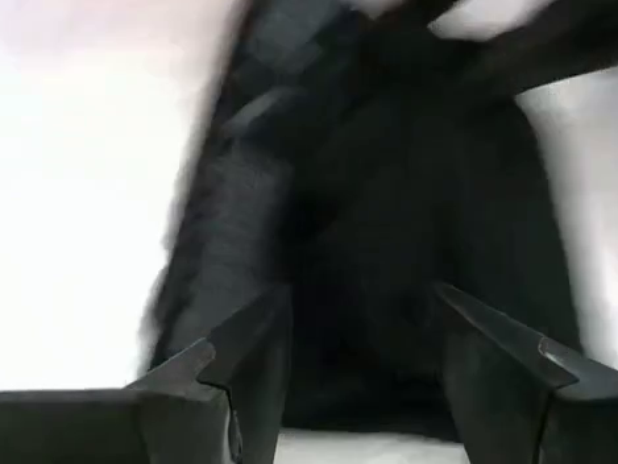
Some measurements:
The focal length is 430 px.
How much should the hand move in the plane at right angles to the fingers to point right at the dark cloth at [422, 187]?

Right by 4.2 cm; up by 0.1 cm.

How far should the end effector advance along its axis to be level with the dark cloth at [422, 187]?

11.6 cm.

